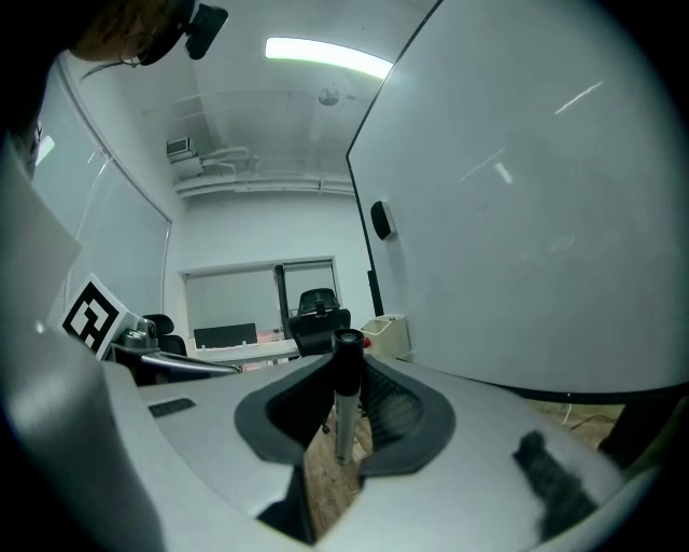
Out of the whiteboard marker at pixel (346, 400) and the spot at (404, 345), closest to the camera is the whiteboard marker at pixel (346, 400).
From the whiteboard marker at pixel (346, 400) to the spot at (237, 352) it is 180.2 centimeters.
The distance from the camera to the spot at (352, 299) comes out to 230.3 centimeters.
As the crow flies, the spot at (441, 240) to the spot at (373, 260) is 28.9 centimeters.
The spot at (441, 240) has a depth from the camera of 30.5 centimeters.
